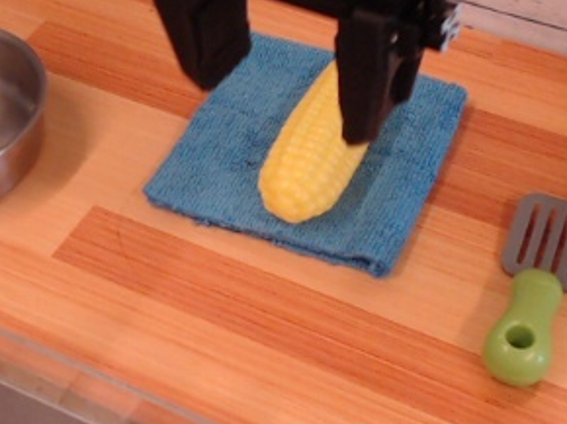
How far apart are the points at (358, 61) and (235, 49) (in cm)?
6.8
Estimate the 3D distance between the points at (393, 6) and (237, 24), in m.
0.077
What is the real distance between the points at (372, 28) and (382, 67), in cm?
1.2
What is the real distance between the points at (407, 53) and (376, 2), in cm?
2.1
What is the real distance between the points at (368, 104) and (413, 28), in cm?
2.6
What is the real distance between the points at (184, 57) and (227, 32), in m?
0.017
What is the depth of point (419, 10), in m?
0.308
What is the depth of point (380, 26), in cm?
30.2
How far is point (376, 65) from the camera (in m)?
0.312
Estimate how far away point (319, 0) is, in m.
0.322
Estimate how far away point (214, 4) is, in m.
0.352
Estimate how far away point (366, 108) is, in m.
0.326
